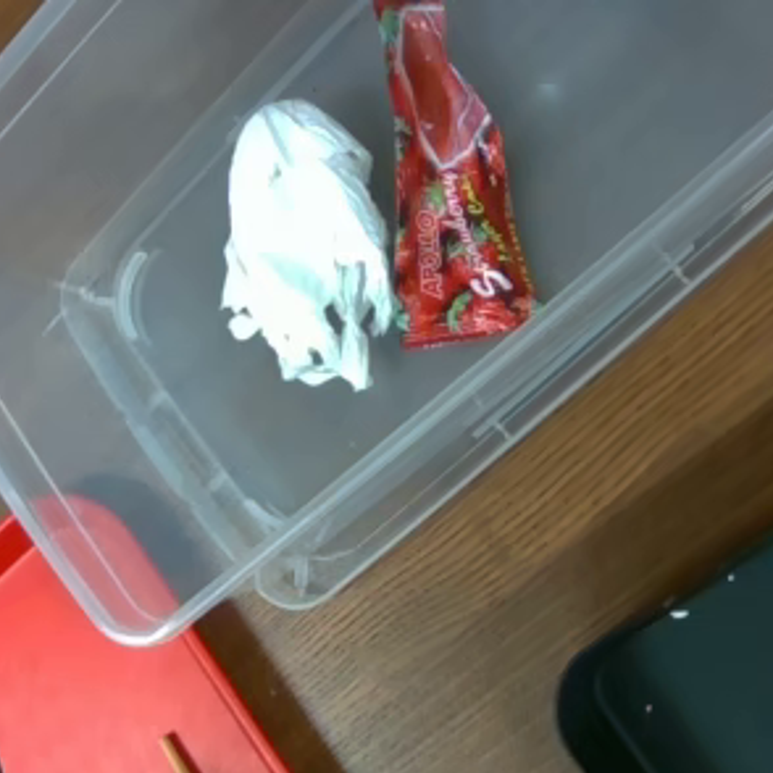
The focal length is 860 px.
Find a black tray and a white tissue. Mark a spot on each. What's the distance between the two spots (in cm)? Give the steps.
Black tray: pixel (679, 708), depth ≈ 30.5 cm
White tissue: pixel (306, 240), depth ≈ 31.9 cm
Offset in the image plane ≈ 21.9 cm
Depth offset = 31.9 - 30.5 = 1.4 cm
Straight-line distance = sqrt(offset in the image plane^2 + depth offset^2) = sqrt(21.9^2 + 1.4^2) = 21.9 cm
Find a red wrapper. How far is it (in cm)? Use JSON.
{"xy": [464, 280], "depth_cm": 31.1}
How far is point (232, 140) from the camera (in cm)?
35.7
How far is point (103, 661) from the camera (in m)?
0.376
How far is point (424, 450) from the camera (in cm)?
25.0
